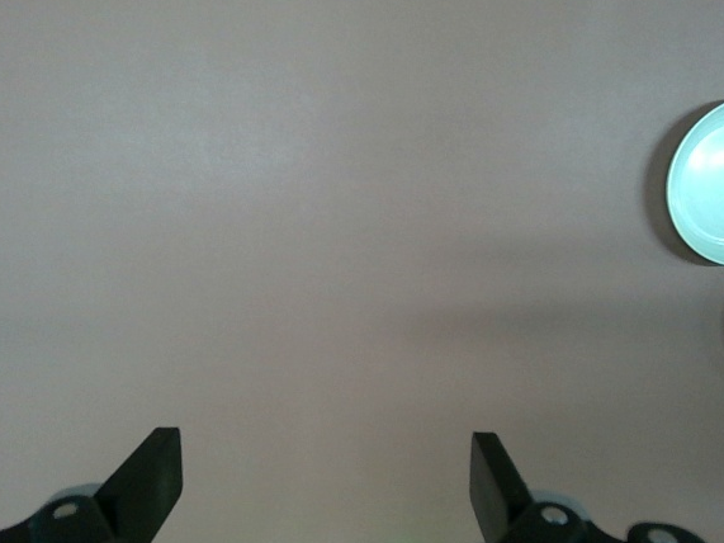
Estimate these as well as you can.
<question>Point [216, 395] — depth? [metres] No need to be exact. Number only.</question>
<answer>0.64</answer>
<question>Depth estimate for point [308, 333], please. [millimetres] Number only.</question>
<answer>629</answer>
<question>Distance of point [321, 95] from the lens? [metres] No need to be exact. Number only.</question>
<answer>0.58</answer>
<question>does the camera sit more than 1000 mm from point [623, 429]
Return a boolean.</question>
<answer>false</answer>
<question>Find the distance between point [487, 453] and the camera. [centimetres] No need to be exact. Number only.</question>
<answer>13</answer>
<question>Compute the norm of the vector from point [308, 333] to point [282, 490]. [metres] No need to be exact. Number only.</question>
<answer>0.23</answer>
